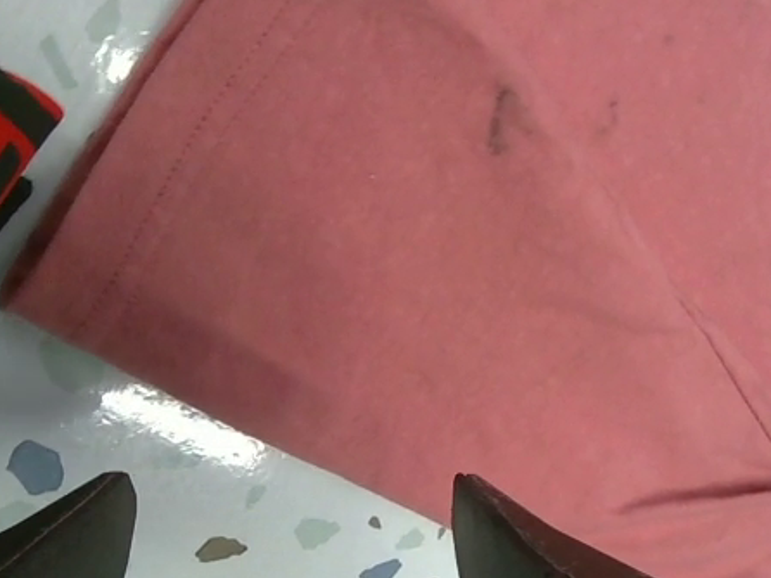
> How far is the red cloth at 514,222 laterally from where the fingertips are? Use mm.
Best guess: 63 mm right.
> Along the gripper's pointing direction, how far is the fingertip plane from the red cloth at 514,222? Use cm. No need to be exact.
8 cm along the approach axis.
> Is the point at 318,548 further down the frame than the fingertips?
Yes.
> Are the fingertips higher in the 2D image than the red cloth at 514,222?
No.
